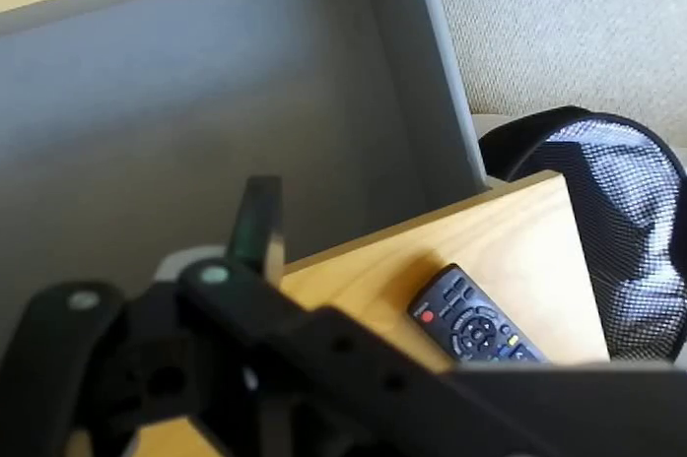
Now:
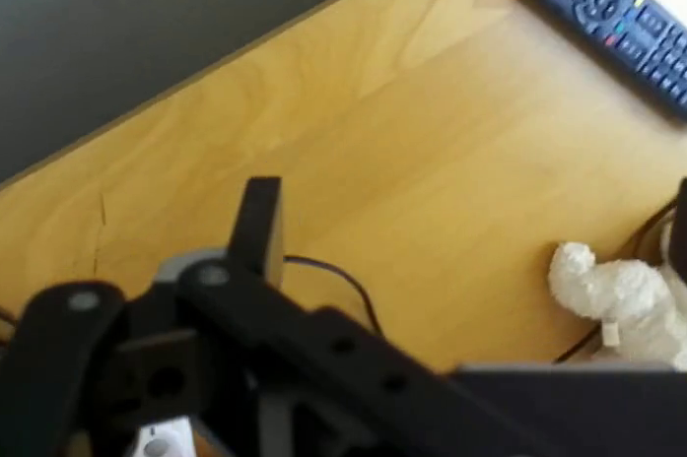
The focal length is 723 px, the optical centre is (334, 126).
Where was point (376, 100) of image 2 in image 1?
hidden
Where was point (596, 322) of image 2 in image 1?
out of view
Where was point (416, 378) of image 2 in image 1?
on the gripper
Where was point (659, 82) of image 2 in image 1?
hidden
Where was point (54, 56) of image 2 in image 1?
out of view
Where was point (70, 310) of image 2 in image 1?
on the gripper
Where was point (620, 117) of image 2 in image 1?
hidden
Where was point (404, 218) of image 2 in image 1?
out of view
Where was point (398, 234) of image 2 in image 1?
out of view
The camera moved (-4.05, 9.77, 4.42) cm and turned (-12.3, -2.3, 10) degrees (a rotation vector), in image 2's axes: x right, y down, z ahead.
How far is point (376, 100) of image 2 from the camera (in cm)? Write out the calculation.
Match in image 1: hidden, so can't triangulate
Depth by eye ≈ 49.9 cm
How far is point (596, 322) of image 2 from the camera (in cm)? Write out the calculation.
Match in image 1: out of view, so can't triangulate
Depth by eye ≈ 59.3 cm
